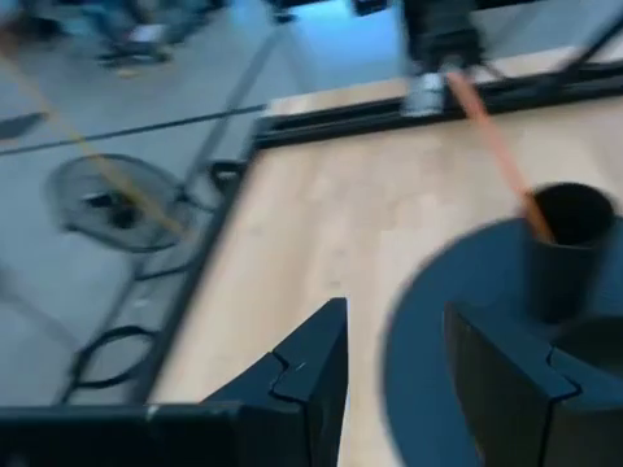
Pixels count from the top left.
fingertip plane to the cup located at (562,261) = 20.9cm
lateral correction for the cup located at (562,261) = right
